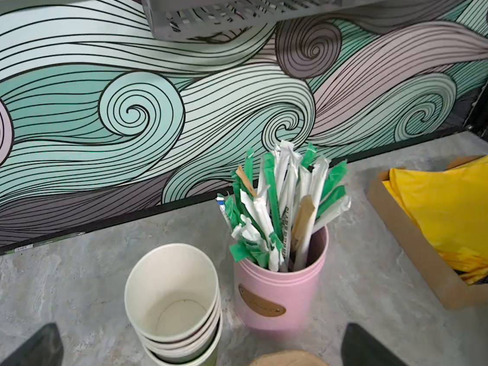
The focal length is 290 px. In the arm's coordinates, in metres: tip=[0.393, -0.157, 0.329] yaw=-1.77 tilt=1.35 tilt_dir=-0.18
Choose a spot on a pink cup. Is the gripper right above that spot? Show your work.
Pink cup: at (272, 296)
Going straight down, the gripper lands: below the image
Error right in the image: about 0.061 m
Error up in the image: about 0.119 m
Image right, in the arm's axes = (cos(yaw), sin(yaw)) = (cos(-1.77), sin(-1.77)) = (-0.198, -0.980)
Image up, in the arm's axes = (-sin(yaw), cos(yaw)) = (0.980, -0.198)
Move = error right * image right + error up * image up = 0.061 * (-0.198, -0.980) + 0.119 * (0.980, -0.198) = (0.105, -0.083) m
New position = tip + move = (0.393, -0.157) + (0.105, -0.083) = (0.498, -0.240) m
Distance to move = sqrt(0.105^2 + (-0.083)^2) = 0.134 m
Lined up (within 0.02 m)? 0.134 >= 0.02, so no
